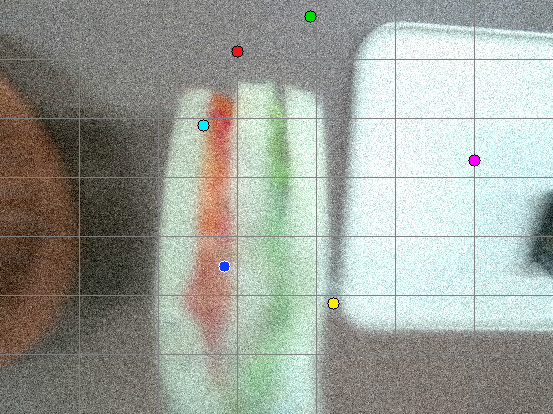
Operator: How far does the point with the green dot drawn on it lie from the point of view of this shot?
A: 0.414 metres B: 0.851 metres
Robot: A
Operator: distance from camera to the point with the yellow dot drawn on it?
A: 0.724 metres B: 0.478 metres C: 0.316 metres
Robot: B
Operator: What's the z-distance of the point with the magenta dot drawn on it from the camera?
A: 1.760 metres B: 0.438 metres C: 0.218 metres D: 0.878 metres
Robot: B
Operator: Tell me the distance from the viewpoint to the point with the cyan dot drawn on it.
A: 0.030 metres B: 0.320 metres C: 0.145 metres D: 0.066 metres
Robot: C
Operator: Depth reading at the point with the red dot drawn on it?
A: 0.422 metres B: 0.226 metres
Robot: A
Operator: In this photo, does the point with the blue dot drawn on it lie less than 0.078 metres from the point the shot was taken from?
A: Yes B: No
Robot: B
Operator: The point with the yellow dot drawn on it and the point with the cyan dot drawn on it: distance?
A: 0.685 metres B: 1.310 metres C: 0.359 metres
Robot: C
